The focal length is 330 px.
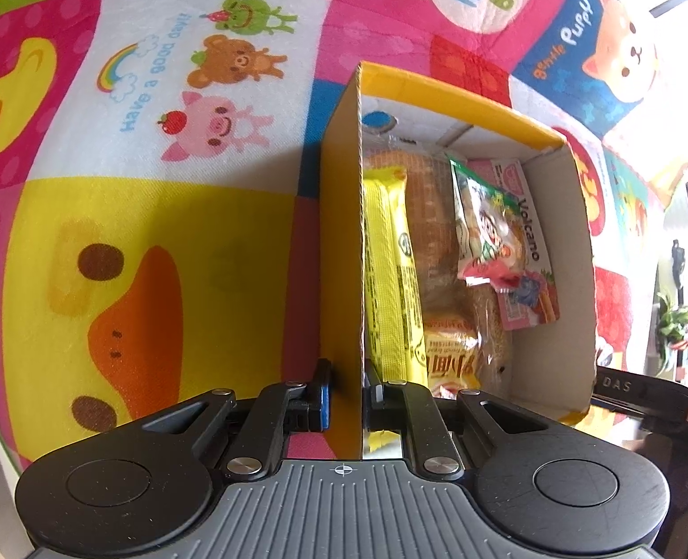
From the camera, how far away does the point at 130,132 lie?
0.555ft

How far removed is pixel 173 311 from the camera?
167 mm

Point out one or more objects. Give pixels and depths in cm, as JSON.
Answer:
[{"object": "bread packet", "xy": [439, 244], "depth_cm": 18.0}, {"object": "green-topped snack bag", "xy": [484, 230], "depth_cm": 16.5}, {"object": "patchwork play mat", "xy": [172, 244], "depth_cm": 17.1}, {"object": "yellow wrapped bar", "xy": [388, 279], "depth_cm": 15.3}, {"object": "yellow cardboard box", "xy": [341, 270], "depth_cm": 14.5}]

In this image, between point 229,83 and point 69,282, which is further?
point 229,83

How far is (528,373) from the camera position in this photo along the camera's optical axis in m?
0.201

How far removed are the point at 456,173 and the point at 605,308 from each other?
274mm

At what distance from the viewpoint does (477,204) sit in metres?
0.168

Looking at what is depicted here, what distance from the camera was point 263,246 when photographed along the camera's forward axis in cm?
18.8

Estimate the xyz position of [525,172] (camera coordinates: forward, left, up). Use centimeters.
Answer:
(21.0, -13.1, 7.8)

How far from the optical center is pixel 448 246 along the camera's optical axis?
0.592 ft

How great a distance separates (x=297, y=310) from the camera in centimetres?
19.0

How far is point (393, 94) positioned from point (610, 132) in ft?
1.347

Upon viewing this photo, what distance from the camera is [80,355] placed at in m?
0.144

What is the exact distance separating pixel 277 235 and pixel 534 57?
31.9 cm

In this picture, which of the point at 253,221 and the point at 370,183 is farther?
the point at 253,221

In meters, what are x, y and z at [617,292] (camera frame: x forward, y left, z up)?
(0.306, -0.328, -0.014)

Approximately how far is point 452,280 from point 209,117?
0.181m

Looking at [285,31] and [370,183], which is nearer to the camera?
[370,183]
